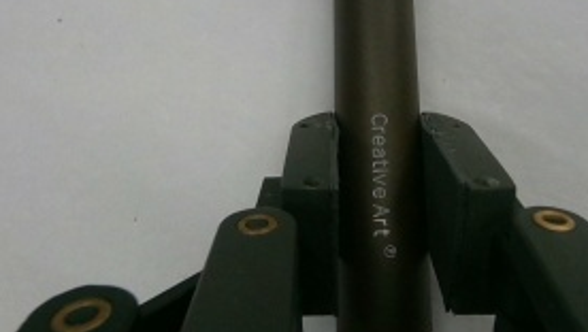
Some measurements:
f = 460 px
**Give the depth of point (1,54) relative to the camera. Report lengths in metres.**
Approx. 0.131 m

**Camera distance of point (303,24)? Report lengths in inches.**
Approx. 4.7 in

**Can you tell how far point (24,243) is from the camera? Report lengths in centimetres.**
Approx. 11.7 cm

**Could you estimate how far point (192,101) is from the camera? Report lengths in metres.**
Approx. 0.118 m

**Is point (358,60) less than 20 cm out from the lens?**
Yes

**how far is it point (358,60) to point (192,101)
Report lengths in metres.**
Approx. 0.047 m

